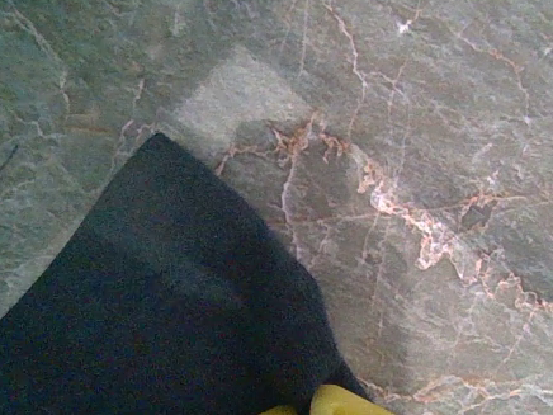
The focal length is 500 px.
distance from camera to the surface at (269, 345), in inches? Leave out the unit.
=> 3.6
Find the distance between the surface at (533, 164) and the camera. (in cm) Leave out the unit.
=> 9.2
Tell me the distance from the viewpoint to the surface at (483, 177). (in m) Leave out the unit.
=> 0.092
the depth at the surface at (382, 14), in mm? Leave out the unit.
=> 90
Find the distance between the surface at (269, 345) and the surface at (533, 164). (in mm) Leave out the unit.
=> 60
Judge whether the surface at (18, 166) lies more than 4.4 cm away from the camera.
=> Yep.
